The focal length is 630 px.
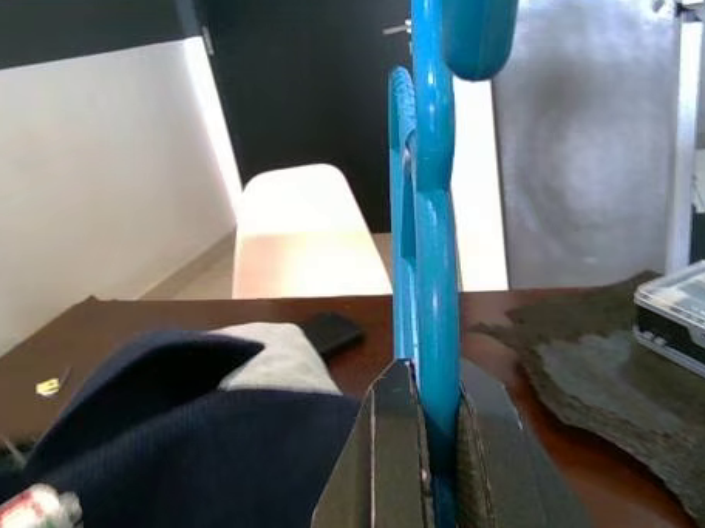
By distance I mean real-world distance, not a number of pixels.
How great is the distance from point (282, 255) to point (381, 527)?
110.7 cm

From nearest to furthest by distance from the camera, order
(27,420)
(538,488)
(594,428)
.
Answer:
(538,488) < (594,428) < (27,420)

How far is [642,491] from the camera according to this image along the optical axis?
0.366 meters

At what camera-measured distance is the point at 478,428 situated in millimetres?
79

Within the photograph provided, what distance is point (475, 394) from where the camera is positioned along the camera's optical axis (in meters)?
0.086

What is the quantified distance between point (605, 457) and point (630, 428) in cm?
2.6

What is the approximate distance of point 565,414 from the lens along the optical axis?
42.4 centimetres

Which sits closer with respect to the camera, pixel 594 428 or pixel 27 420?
pixel 594 428

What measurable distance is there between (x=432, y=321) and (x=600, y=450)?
0.379 m

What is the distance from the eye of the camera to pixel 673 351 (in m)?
0.447

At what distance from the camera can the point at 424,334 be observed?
85mm

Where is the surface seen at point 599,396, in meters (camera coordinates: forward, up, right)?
(0.434, -0.095, 0.178)

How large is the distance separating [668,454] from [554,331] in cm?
16.5

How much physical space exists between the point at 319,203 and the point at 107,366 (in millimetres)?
969

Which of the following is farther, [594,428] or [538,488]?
[594,428]

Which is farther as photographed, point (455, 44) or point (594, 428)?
point (594, 428)

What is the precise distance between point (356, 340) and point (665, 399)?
0.286 m

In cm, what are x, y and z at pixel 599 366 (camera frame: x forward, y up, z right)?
(46.6, -7.9, 19.1)

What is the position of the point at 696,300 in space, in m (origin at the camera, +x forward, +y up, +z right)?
(0.443, -0.027, 0.254)

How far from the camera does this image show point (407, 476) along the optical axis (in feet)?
0.238

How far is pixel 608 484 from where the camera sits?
0.379 meters

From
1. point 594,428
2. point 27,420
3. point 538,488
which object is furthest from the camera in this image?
point 27,420

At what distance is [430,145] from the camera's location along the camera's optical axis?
0.087m
